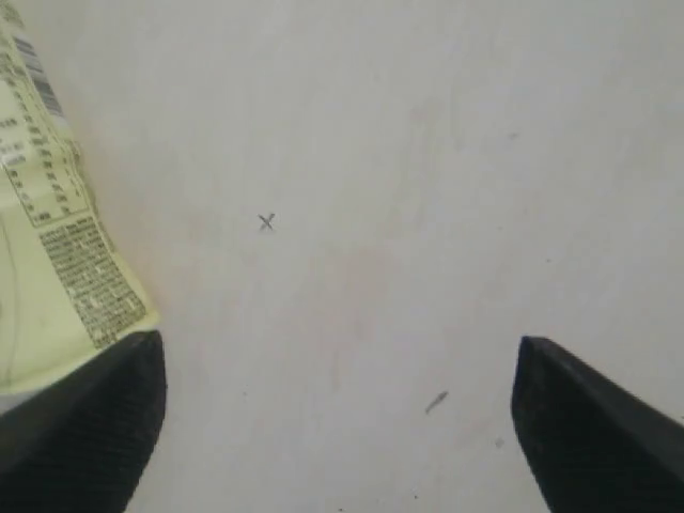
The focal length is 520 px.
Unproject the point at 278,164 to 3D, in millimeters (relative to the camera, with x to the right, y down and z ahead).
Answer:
(-25, -28, 213)

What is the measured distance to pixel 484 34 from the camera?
0.190 metres

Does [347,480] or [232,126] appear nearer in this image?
[232,126]

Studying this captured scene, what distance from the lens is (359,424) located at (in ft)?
0.774

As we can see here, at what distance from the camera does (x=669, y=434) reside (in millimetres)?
79

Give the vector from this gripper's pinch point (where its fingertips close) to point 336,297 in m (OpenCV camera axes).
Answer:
(-0.003, -0.004, 0.103)

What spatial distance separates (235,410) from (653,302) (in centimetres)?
18.3

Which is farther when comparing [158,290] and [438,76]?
[158,290]

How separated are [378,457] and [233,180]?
139 mm

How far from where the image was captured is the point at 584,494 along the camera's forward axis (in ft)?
0.297

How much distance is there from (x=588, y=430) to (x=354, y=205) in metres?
0.135

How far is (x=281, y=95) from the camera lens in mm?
206

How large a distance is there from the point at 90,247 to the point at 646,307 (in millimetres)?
210

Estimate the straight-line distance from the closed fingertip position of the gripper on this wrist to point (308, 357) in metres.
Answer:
0.116

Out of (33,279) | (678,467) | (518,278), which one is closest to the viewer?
(678,467)

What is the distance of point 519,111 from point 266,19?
101 mm

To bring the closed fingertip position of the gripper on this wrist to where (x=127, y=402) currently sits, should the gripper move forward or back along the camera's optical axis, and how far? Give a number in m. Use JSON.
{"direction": "back", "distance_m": 0.019}

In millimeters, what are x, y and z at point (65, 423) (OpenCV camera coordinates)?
(-41, 29, 80)

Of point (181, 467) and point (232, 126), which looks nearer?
point (232, 126)

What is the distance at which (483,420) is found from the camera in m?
0.225

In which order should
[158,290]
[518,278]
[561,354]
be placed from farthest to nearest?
[158,290]
[518,278]
[561,354]

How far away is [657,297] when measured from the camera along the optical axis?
0.664 ft

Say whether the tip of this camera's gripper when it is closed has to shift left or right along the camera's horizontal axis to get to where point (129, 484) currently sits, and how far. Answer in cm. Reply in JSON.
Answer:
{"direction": "left", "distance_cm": 4.2}

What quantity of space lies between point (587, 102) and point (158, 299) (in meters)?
0.194

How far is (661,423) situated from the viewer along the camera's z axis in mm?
82

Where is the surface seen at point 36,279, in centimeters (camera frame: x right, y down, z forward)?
(-10.2, 1.6, 18.0)

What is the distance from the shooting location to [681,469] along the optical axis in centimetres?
6.8
